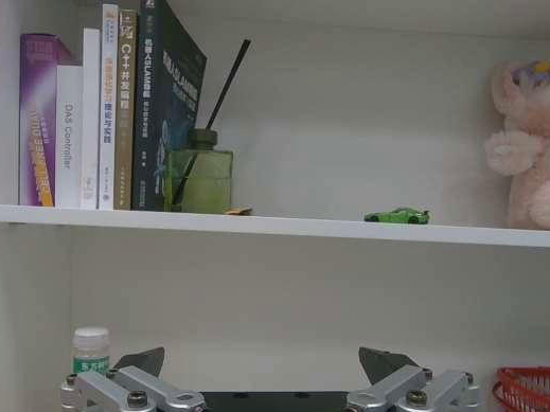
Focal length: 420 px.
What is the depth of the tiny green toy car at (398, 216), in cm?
56.0
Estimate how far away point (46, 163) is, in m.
0.495
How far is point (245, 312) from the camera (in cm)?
70.1
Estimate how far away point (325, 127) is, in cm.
68.3
